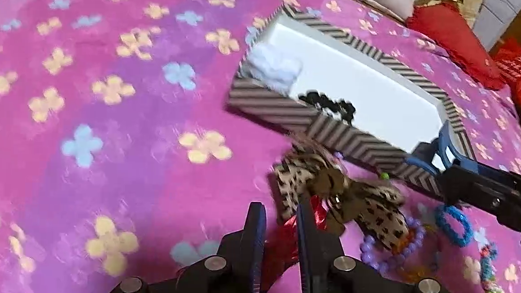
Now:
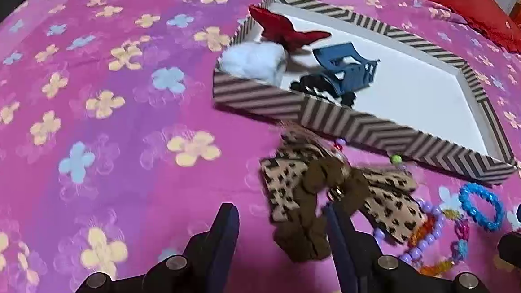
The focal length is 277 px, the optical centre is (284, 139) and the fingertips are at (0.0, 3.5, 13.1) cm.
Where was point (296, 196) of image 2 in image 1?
[301, 201]
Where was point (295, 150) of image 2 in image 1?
[300, 158]
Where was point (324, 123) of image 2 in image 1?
[329, 137]
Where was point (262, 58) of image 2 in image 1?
[285, 70]
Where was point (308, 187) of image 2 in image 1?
[317, 193]
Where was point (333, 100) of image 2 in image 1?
[336, 117]
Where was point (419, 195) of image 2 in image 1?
[403, 209]
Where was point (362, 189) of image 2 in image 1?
[359, 199]
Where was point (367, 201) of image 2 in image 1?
[360, 210]
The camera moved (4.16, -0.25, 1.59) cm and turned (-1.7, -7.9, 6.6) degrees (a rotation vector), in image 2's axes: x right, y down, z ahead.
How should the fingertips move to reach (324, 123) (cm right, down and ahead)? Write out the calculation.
Match in image 1: (329, 137)
Lens distortion: small
With the camera's turn undone = (329, 137) rotated by (1.7, 7.9, -6.6) degrees = (368, 121)
Shift in x = 368 − 324 = 44 px
Pixels from centre = 368 − 284 = 84 px
Depth = (focal length × move right − pixels from centre × move ahead) ÷ shift = (277 × 4.16 − 84 × 1.59) ÷ 44 = (1152.32 − 133.56) ÷ 44 = 1018.76 ÷ 44 = 23.2 cm
Right of the camera = (x − centre x) × depth ÷ focal length = (324 − 284) × 23.2 ÷ 277 = 3.4 cm
Down from the camera = (y − centre y) × depth ÷ focal length = (123 − 139) × 23.2 ÷ 277 = -1.3 cm
From the fingertips = (right, down, depth) − fingertips = (3.4, -1.3, 23.2) − (0.0, 3.5, 13.1) = (3.4, -4.8, 10.1) cm
Between the fingers? no
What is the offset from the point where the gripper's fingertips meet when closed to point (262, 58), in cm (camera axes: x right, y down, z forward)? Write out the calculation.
Match in image 1: (285, 70)
Lens distortion: small
With the camera's turn undone = (285, 70) rotated by (1.7, 7.9, -6.6) degrees = (315, 59)
Shift in x = 315 − 262 = 53 px
Pixels from centre = 315 − 284 = 31 px
Depth = (focal length × move right − pixels from centre × move ahead) ÷ shift = (277 × 4.16 − 31 × 1.59) ÷ 53 = (1152.32 − 49.29) ÷ 53 = 1103.03 ÷ 53 = 20.8 cm
Right of the camera ≈ -1.7 cm
Down from the camera ≈ -6.3 cm
From the fingertips = (right, down, depth) − fingertips = (-1.7, -6.3, 20.8) − (0.0, 3.5, 13.1) = (-1.7, -9.8, 7.7) cm
Between the fingers? no
